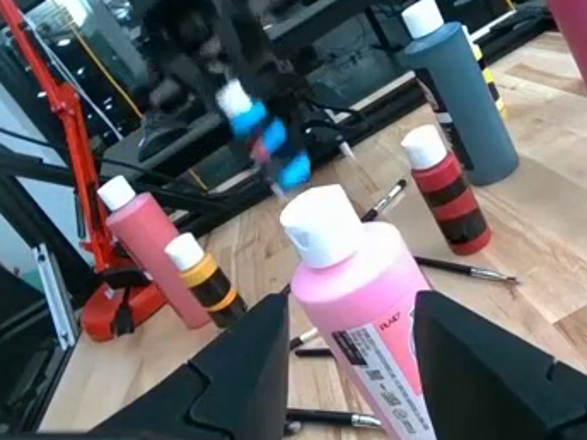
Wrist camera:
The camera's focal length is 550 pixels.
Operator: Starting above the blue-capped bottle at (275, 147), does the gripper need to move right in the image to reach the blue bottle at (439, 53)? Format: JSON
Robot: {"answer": "yes"}
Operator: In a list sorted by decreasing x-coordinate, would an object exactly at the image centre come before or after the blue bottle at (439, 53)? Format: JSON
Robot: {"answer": "after"}
